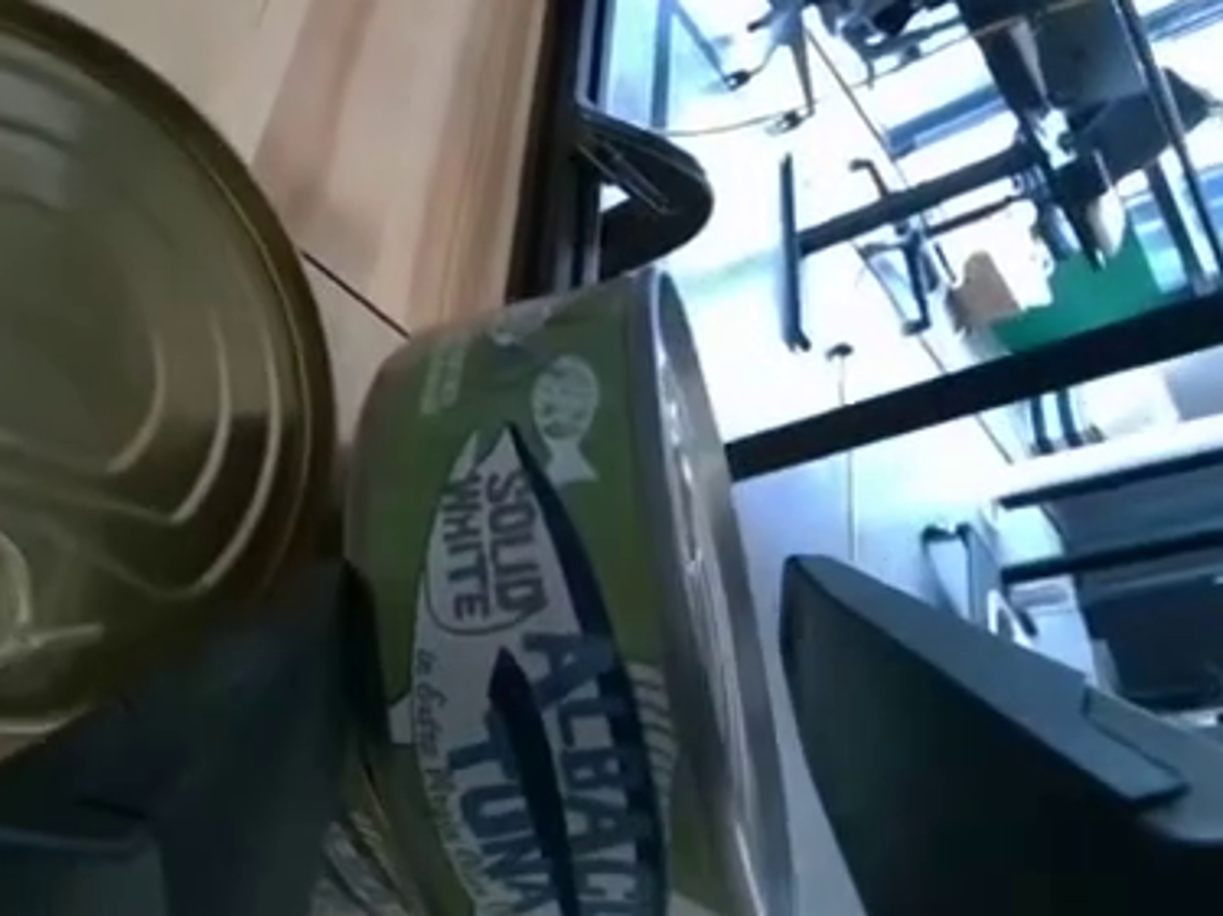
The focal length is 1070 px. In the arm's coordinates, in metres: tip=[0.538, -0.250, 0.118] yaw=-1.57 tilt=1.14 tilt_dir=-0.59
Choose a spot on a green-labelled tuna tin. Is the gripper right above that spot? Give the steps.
Green-labelled tuna tin: at (575, 761)
Going straight down, the gripper lands at: (588, 600)
Error right in the image ≈ 0.001 m
Error up in the image ≈ -0.016 m
Image right, in the arm's axes = (cos(yaw), sin(yaw)) = (cos(-1.57), sin(-1.57)) = (0.001, -1.000)
Image up, in the arm's axes = (-sin(yaw), cos(yaw)) = (1.000, 0.001)
Move = error right · image right + error up · image up = 0.001 · (0.001, -1.000) + (-0.016) · (1.000, 0.001) = (-0.016, -0.001) m
New position = tip + move = (0.538, -0.250) + (-0.016, -0.001) = (0.522, -0.251) m
Length of the move = √((-0.016)² + (-0.001)²) = 0.016 m
Lined up (within 0.02 m)? 0.016 < 0.02, so yes
